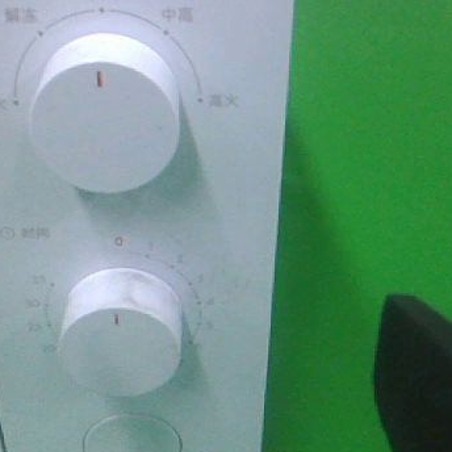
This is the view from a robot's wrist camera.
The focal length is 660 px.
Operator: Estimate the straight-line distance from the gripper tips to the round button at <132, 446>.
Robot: 13.8 centimeters.
